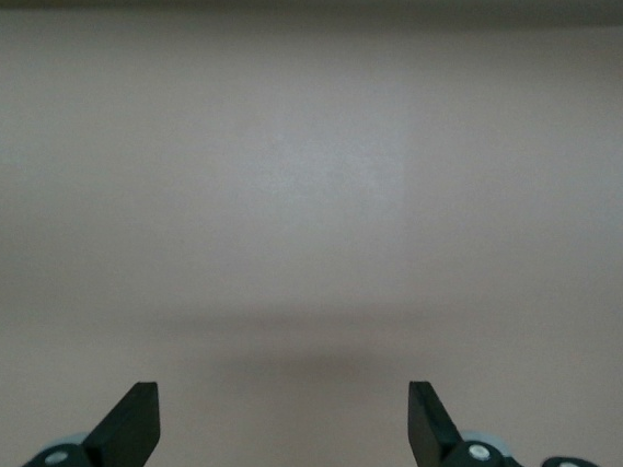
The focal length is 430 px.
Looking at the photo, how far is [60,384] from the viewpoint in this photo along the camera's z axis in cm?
61.6

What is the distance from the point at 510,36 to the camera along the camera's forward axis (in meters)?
0.615

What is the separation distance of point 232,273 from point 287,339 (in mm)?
124

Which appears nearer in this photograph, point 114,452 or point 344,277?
point 114,452

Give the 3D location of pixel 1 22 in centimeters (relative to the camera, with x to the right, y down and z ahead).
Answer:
(-45.2, -30.8, 61.1)

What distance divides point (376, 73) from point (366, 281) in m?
0.303

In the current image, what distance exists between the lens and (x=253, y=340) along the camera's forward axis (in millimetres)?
616

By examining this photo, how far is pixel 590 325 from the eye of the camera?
61.9 cm

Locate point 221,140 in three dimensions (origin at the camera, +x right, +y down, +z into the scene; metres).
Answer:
(-0.130, -0.135, 0.614)

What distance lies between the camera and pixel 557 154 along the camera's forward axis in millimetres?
616

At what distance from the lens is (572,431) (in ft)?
2.033

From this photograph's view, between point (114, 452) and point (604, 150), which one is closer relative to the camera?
point (114, 452)

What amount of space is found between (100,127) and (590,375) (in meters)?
0.805

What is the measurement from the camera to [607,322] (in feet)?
2.030

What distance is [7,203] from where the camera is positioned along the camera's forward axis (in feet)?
2.011

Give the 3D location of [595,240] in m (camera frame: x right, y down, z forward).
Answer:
(0.416, 0.010, 0.618)

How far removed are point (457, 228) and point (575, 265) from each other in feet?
0.601

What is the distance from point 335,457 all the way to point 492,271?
355mm

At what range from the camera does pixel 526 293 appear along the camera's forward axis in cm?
61.8

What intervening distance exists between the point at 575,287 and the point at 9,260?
2.719 feet
